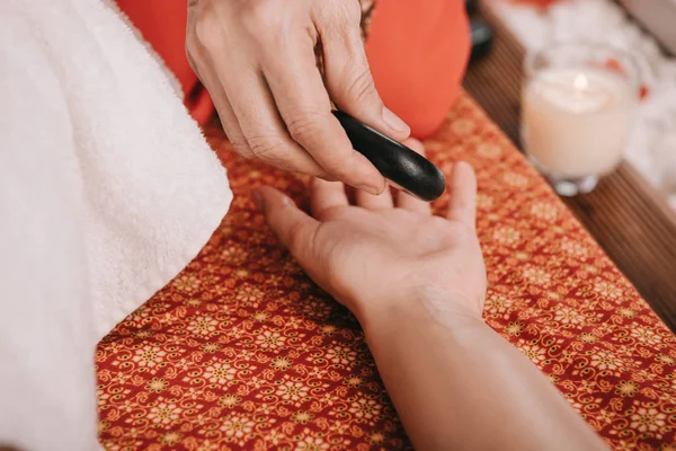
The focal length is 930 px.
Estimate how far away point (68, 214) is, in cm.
33.3
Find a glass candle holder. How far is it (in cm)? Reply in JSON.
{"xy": [577, 113], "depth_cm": 51.9}
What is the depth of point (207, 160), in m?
0.374
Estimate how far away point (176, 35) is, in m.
0.456
